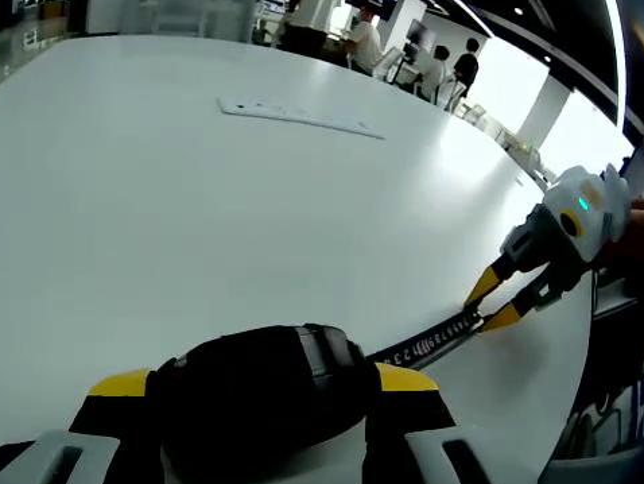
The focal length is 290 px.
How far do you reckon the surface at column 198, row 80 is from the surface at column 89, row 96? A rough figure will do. 0.18 m
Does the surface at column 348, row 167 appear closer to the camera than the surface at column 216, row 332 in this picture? no
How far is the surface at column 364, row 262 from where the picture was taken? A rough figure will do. 0.24 m
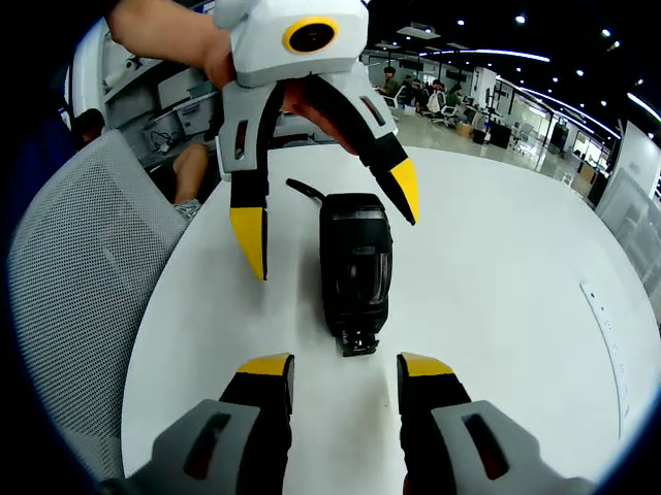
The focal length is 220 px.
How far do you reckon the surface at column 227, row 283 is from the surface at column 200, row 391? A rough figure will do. 0.10 m
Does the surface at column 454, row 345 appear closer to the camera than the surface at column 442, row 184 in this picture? yes
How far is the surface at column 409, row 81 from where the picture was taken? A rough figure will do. 3.88 m
